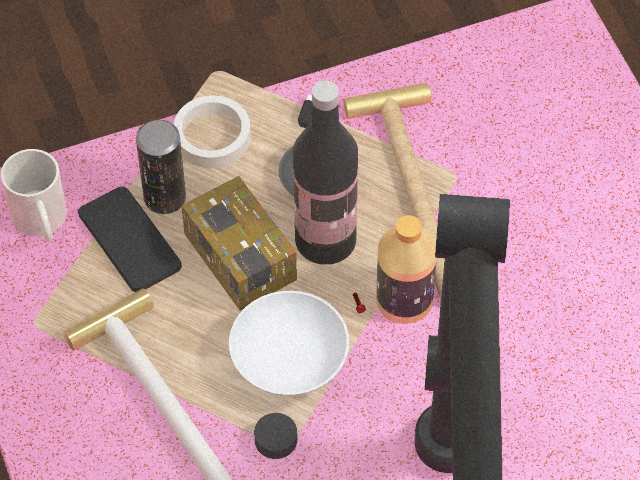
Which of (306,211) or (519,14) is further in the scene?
(519,14)

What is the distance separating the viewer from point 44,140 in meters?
3.684

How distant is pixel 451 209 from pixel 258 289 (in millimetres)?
623

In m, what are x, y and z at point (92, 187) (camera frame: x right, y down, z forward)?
(-0.286, -0.066, 2.610)

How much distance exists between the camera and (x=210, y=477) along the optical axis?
2363 millimetres

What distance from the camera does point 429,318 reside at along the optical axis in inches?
98.55

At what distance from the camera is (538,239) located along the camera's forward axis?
2565 mm

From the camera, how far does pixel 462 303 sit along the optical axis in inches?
75.32

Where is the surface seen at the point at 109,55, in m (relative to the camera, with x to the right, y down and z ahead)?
(-0.384, -0.337, 3.788)

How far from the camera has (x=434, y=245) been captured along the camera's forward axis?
2.422 metres

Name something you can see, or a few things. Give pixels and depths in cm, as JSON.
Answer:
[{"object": "bowl", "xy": [289, 343], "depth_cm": 248.0}]

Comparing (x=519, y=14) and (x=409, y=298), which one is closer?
(x=409, y=298)

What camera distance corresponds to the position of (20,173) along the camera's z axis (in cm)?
256.3

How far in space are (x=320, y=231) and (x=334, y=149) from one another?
0.147 m

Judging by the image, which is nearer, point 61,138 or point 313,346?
point 313,346

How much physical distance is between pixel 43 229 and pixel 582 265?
0.658 meters

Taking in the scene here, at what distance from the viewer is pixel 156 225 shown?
101.50 inches

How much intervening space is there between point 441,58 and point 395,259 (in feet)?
1.370
